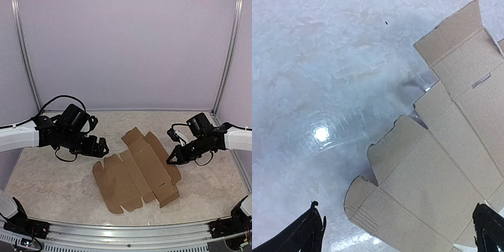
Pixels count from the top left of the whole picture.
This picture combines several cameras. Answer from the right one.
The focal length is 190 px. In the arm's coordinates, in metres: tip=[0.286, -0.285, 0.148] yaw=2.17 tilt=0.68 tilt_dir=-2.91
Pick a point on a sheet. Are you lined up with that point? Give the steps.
Sheet: pixel (473, 120)
Spot straight below the gripper: (369, 188)
Gap right in the picture ~ 0.136 m
Gap up in the picture ~ 0.078 m
Picture right, in the arm's axes = (cos(yaw), sin(yaw)) = (cos(2.17), sin(2.17)) = (-0.564, 0.826)
Picture up, in the arm's axes = (-sin(yaw), cos(yaw)) = (-0.826, -0.564)
Move = gap right * picture right + gap up * picture up = 0.136 * (-0.564, 0.826) + 0.078 * (-0.826, -0.564) = (-0.141, 0.068) m
New position = tip + move = (0.286, -0.285) + (-0.141, 0.068) = (0.145, -0.217) m
Length of the move = sqrt((-0.141)**2 + 0.068**2) = 0.157 m
Lined up (within 0.02 m)? 0.157 >= 0.02, so no
